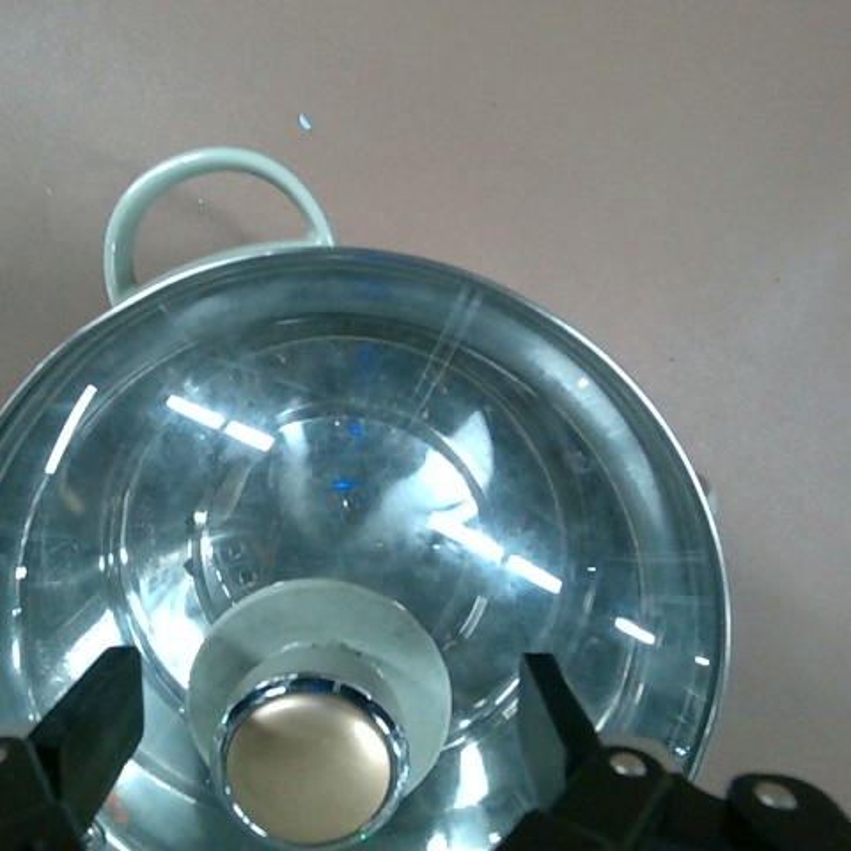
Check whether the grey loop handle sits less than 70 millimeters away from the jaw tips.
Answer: No
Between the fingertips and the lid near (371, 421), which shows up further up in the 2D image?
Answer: The lid near (371, 421)
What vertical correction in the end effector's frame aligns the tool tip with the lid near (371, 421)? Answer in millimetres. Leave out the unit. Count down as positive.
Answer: -56
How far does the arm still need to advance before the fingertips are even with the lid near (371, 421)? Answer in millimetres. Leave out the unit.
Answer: 132
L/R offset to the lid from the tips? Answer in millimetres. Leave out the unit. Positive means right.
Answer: 9
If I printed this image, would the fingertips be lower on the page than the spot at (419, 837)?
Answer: No
